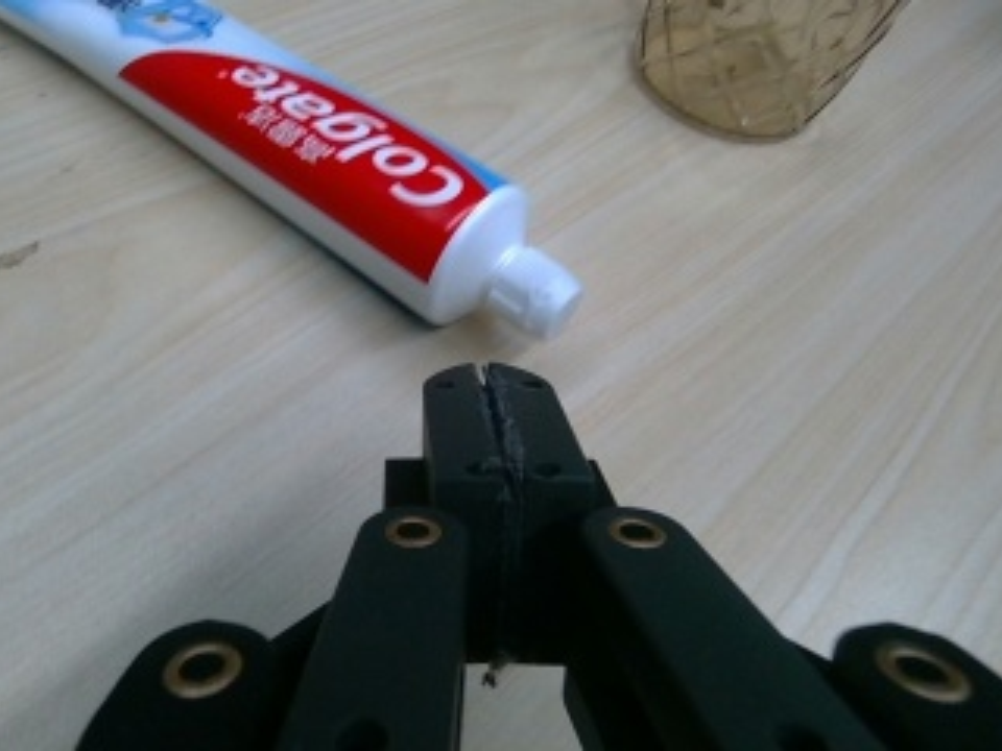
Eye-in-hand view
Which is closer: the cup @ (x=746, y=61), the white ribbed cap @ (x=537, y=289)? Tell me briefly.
Pretty sure it's the white ribbed cap.
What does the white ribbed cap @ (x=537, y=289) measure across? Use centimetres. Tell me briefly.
Something like 2.0 centimetres.
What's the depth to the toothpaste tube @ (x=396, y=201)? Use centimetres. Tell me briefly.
15.2 centimetres or so.
